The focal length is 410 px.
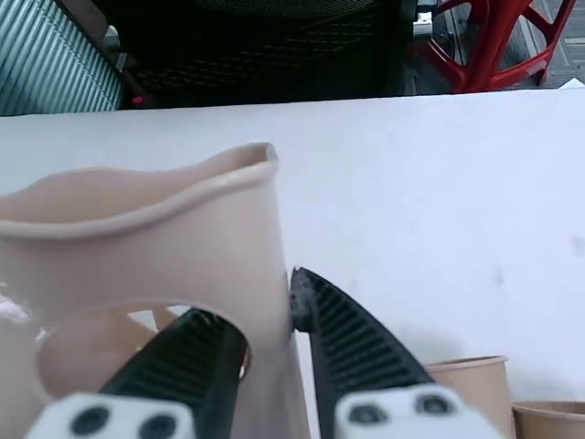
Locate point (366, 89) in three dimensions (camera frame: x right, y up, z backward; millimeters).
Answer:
(107, 214, -675)

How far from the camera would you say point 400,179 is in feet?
1.271

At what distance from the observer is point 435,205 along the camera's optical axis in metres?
0.372

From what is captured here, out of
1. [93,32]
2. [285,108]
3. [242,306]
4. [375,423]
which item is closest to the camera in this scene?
[375,423]

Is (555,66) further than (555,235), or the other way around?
(555,66)

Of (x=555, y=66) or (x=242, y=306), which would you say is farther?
(x=555, y=66)

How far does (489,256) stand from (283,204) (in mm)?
185

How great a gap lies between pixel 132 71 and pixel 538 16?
3.719ft

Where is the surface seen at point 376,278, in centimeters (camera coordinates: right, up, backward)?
(6.3, -5.0, -34.9)

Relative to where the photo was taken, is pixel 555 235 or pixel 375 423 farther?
pixel 555 235

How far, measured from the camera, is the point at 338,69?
634 mm

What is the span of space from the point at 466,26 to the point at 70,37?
114.0 cm

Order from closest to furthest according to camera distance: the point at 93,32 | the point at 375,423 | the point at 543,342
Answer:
the point at 375,423 < the point at 543,342 < the point at 93,32

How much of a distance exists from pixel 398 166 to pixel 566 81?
1166 millimetres

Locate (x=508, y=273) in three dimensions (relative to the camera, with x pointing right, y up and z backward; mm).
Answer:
(170, -44, -339)

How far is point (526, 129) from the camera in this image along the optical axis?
396 millimetres

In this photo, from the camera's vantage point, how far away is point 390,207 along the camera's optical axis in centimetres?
37.6

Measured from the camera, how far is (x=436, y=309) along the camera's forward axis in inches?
13.11

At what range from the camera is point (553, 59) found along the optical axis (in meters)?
1.286

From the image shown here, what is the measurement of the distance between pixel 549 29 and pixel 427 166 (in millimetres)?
1054

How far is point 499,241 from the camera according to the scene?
35.1cm

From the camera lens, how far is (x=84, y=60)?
1.043 m

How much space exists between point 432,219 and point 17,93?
3.040ft
